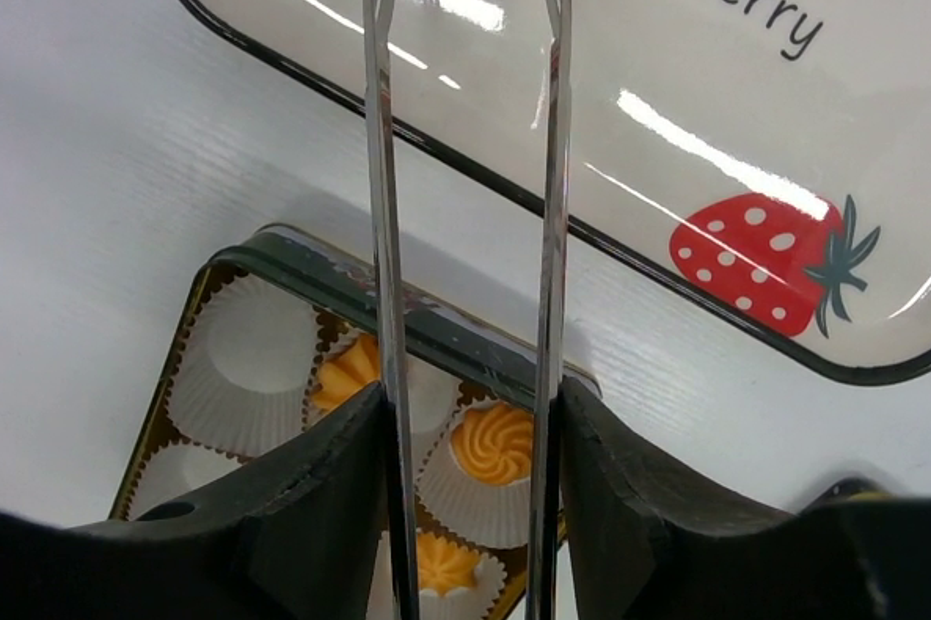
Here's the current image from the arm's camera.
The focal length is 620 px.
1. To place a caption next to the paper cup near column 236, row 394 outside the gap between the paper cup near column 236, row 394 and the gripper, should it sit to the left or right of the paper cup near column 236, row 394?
Left.
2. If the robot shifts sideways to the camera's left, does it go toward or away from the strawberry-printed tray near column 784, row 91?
Away from.
